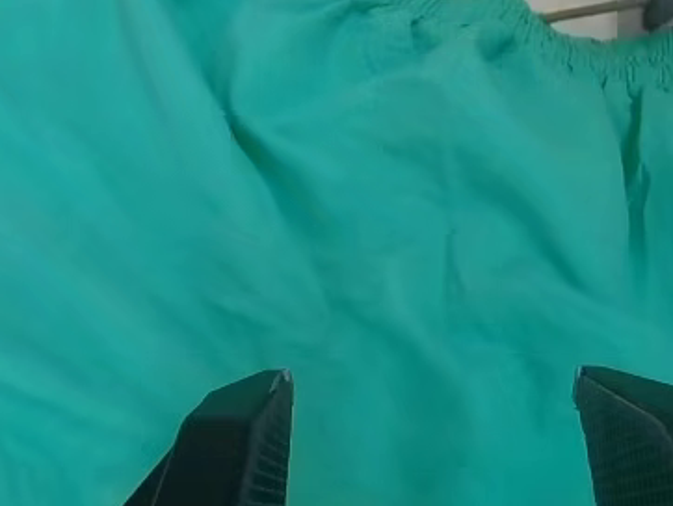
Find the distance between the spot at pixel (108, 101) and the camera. Approximately 26 centimeters.
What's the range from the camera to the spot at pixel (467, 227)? Approximately 22 centimeters.
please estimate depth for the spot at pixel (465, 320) Approximately 20 centimeters.
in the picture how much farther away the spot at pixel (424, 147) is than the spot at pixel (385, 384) Approximately 5 centimeters.
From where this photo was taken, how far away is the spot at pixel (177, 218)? Approximately 22 centimeters.
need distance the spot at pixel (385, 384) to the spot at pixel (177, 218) Approximately 8 centimeters.
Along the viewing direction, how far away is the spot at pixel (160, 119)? Approximately 24 centimeters.
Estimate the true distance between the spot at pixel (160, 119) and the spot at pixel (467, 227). Approximately 10 centimeters.
